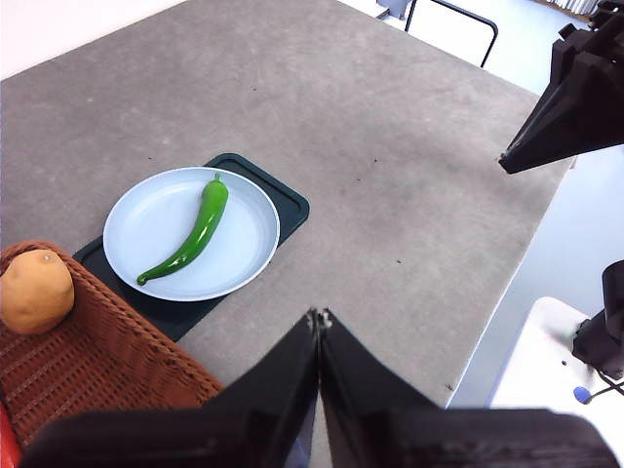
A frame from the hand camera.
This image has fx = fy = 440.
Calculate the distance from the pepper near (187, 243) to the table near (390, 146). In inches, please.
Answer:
It's about 13.9 in.
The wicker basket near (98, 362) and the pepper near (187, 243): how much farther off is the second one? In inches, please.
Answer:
I'd say 3.5 in.
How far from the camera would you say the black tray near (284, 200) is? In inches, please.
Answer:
Looks like 23.6 in.
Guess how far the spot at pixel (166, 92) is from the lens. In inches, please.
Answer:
The camera is 27.9 in from the spot at pixel (166, 92).
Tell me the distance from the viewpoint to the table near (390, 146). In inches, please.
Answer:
I'd say 27.5 in.
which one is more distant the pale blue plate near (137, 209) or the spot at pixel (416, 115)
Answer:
The spot at pixel (416, 115).
